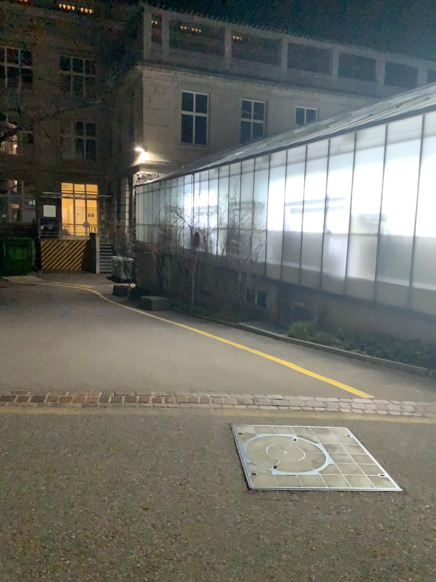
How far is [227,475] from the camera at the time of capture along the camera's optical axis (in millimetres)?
3424

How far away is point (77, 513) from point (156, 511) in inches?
18.5

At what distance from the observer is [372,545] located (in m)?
2.72

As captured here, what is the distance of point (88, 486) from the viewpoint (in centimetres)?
317

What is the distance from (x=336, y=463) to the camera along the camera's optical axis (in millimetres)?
3658

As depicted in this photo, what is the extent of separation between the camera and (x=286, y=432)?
4.21 metres

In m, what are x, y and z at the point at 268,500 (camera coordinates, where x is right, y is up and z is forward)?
(0.33, -1.39, 3.12)

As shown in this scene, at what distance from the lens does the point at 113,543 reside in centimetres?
262

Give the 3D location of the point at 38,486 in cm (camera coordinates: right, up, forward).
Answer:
(-116, -132, 314)

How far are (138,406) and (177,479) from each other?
4.51 ft

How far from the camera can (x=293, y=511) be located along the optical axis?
300 centimetres

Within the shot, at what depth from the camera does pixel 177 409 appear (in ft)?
15.2

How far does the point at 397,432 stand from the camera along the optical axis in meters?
4.35

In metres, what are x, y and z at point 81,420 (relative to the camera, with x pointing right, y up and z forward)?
(-1.19, -1.19, 4.23)
